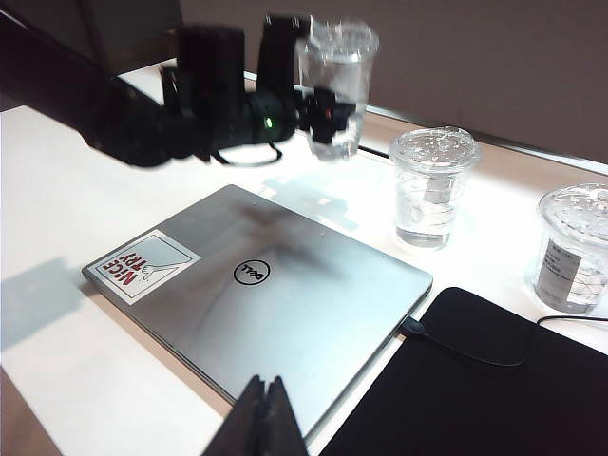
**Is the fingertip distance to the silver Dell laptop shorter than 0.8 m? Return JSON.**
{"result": true}

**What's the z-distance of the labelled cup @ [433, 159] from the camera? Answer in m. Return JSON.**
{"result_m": 0.454}

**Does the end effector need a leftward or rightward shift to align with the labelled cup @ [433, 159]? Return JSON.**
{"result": "right"}

